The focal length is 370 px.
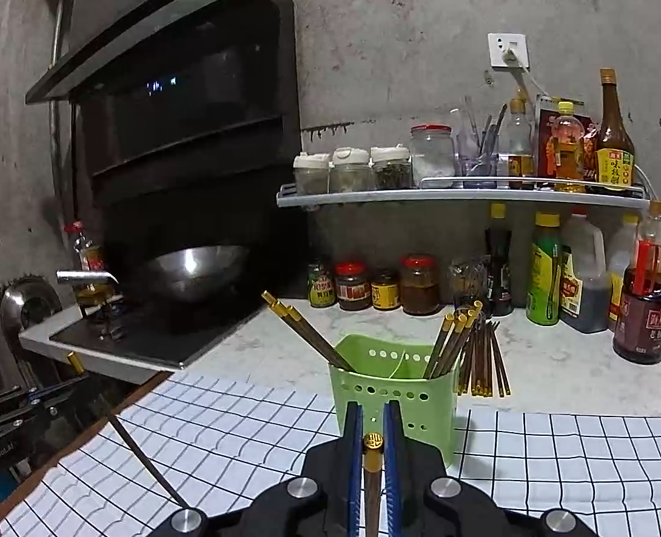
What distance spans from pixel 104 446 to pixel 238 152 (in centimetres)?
77.0

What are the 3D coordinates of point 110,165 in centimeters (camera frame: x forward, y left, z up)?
(115.2, 79.7, 39.5)

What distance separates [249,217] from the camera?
1022 mm

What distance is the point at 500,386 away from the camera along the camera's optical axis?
0.51 meters

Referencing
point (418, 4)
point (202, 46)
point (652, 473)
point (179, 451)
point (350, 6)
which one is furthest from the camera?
point (202, 46)

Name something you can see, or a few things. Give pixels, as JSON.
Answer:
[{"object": "green perforated holder", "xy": [395, 393]}]

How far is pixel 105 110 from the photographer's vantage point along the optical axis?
1.08 m

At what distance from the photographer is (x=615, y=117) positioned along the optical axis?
541mm

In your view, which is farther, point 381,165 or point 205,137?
point 205,137

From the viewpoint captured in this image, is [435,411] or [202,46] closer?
[435,411]

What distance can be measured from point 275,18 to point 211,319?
782mm

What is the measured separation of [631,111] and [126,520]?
3.840ft

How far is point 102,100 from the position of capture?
1.07m

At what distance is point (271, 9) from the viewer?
780mm

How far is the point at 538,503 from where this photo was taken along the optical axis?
0.29 metres

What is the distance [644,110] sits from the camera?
57.4 cm

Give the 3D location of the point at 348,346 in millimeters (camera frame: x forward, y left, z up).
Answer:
(446, -21, -94)

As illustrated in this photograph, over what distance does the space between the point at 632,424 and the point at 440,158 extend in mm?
607
